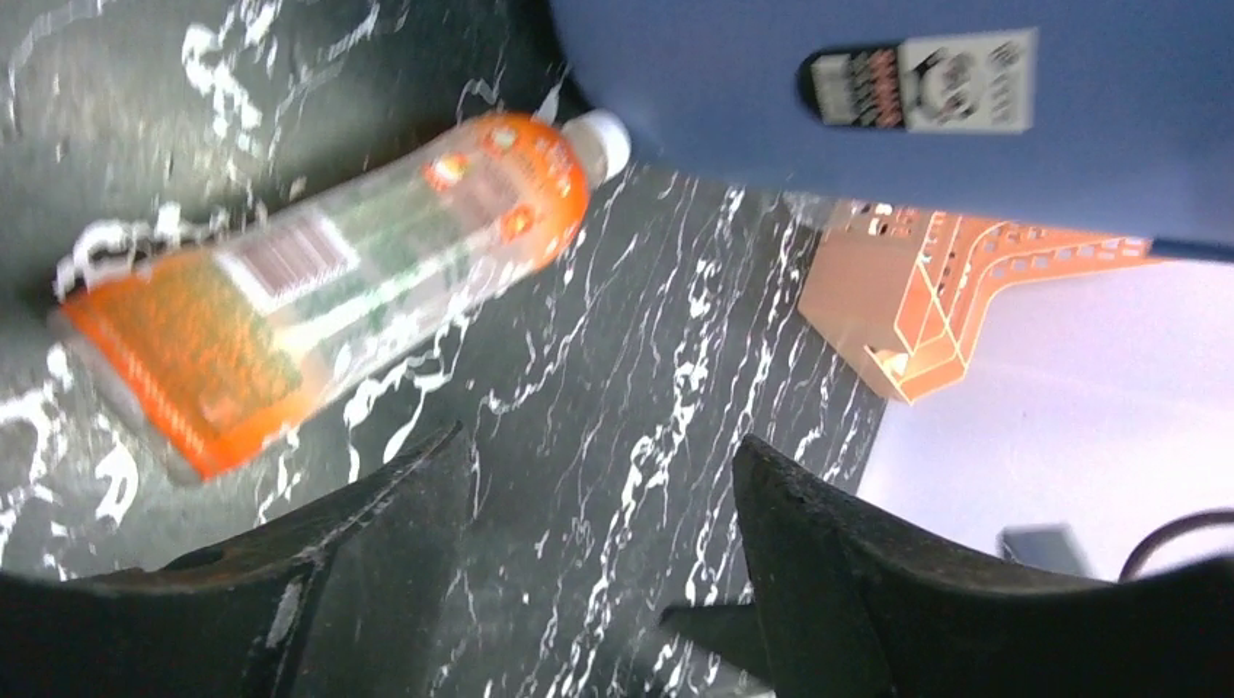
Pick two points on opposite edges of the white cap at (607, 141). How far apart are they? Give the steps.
True size: about 2.8 cm
Edge pixels: (591, 113), (623, 168)
Size in pixels = sqrt((623 - 591)^2 + (168 - 113)^2) = 64 px
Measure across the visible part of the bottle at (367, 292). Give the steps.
True size: about 5.8 cm
Edge pixels: (324, 194), (396, 357)
Size in pixels = sqrt((396 - 324)^2 + (357 - 194)^2) = 178 px
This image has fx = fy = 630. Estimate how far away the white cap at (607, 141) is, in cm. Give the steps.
Distance = focal length * true size / size in pixels = 630 * 2.8 / 64 = 27.6 cm
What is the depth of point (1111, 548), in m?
0.716
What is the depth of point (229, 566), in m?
0.066
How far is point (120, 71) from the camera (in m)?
0.186
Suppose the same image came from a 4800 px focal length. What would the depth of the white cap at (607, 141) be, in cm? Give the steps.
Distance = focal length * true size / size in pixels = 4800 * 2.8 / 64 = 210.0 cm
